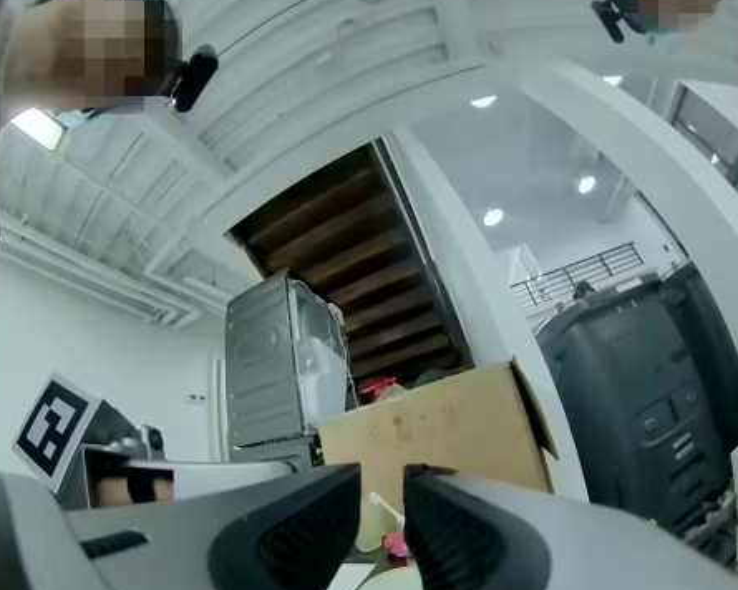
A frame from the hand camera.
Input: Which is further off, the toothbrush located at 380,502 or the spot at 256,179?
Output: the spot at 256,179
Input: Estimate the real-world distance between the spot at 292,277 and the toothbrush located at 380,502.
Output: 1.17 metres
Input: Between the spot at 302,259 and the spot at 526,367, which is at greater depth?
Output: the spot at 302,259
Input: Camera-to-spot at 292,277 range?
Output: 1.33 metres
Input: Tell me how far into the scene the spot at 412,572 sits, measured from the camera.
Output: 0.14 metres
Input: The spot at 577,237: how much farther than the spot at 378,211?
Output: 3.44 metres
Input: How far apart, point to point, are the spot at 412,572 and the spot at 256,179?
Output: 1.82 metres
